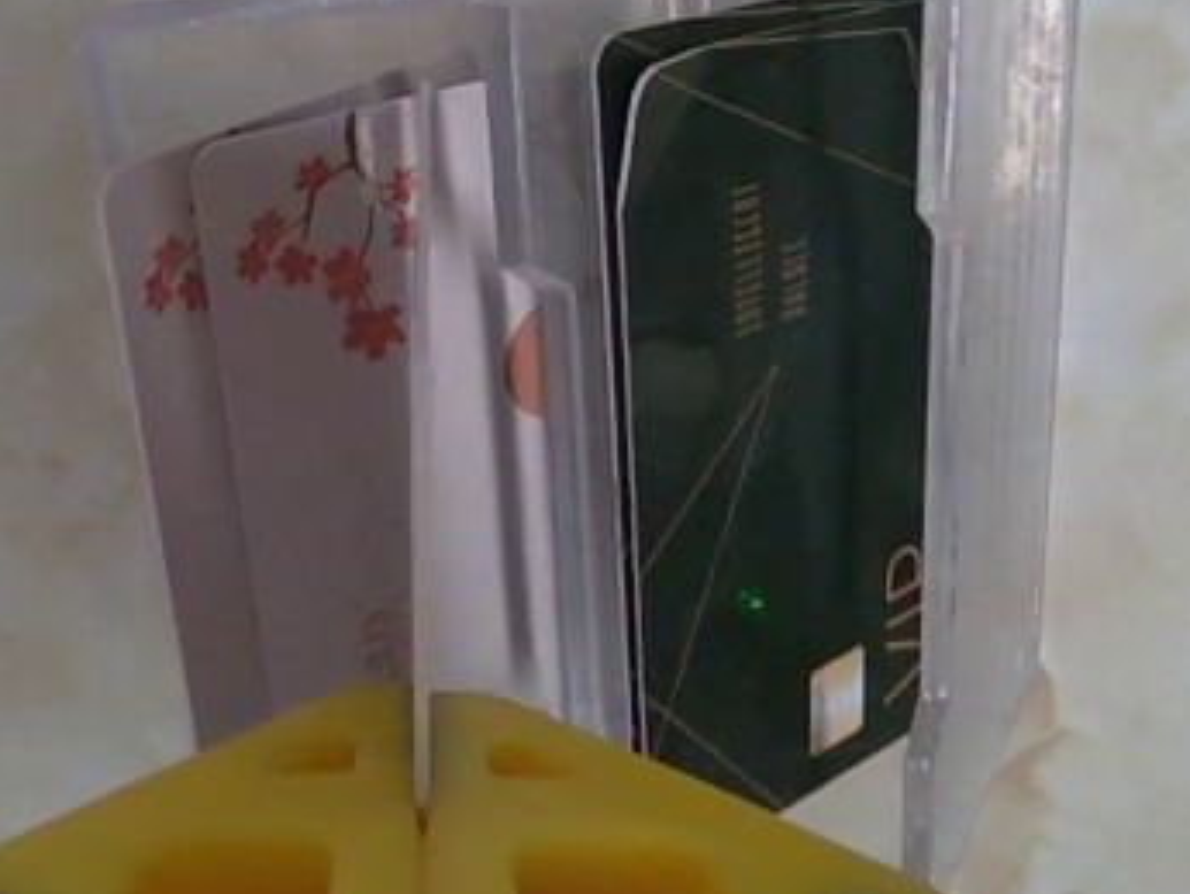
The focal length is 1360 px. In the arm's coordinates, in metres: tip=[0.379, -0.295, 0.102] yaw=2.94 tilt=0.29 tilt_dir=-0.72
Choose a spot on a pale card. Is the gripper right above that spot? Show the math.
Pale card: at (319, 498)
Where the gripper would land: (520, 523)
Error right in the picture ≈ -0.017 m
Error up in the picture ≈ 0.004 m
Picture right, in the arm's axes = (cos(yaw), sin(yaw)) = (cos(2.94), sin(2.94)) = (-0.980, 0.200)
Picture up, in the arm's axes = (-sin(yaw), cos(yaw)) = (-0.200, -0.980)
Move = error right * picture right + error up * picture up = -0.017 * (-0.980, 0.200) + 0.004 * (-0.200, -0.980) = (0.016, -0.007) m
Goal = tip + move = (0.379, -0.295) + (0.016, -0.007) = (0.395, -0.302) m
Distance to move = sqrt(0.016^2 + (-0.007)^2) = 0.017 m
Lined up (within 0.02 m)? 0.017 < 0.02, so yes
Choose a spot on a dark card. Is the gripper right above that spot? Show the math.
Dark card: at (767, 464)
Where the gripper would land: (520, 523)
Error right in the picture ≈ 0.022 m
Error up in the picture ≈ 0.003 m
Picture right, in the arm's axes = (cos(yaw), sin(yaw)) = (cos(2.94), sin(2.94)) = (-0.980, 0.200)
Picture up, in the arm's axes = (-sin(yaw), cos(yaw)) = (-0.200, -0.980)
Move = error right * picture right + error up * picture up = 0.022 * (-0.980, 0.200) + 0.003 * (-0.200, -0.980) = (-0.022, 0.001) m
Goal = tip + move = (0.379, -0.295) + (-0.022, 0.001) = (0.357, -0.294) m
Distance to move = sqrt((-0.022)^2 + 0.001^2) = 0.022 m
Lined up (within 0.02 m)? 0.022 >= 0.02, so no
